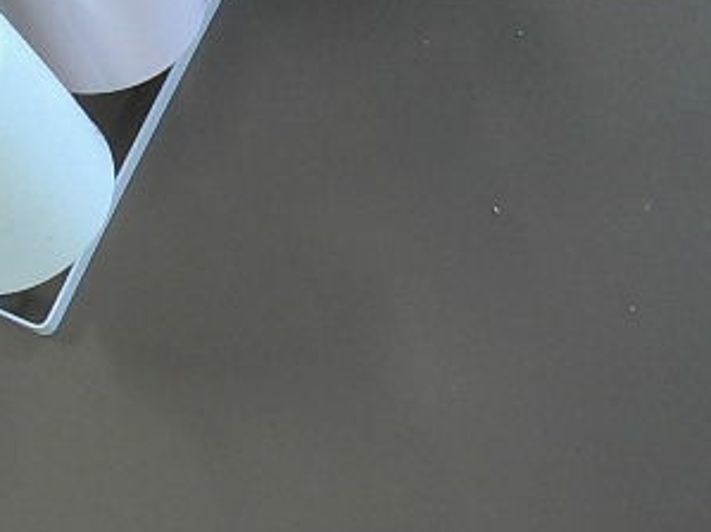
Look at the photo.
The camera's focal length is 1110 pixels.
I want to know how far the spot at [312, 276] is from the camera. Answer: around 17.7 inches
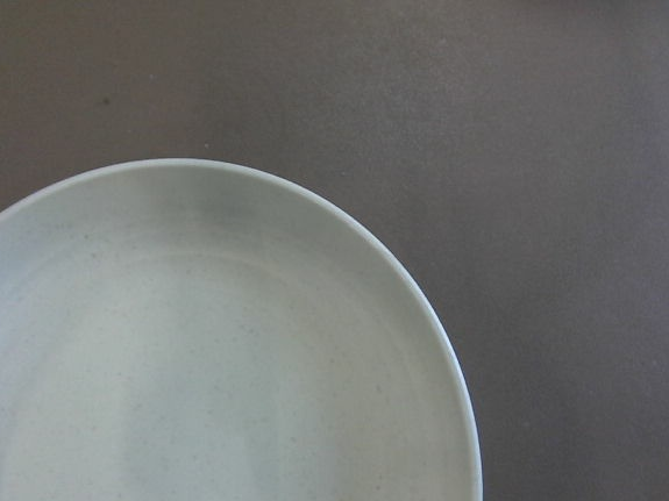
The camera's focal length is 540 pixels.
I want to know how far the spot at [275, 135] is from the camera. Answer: around 8.4 inches
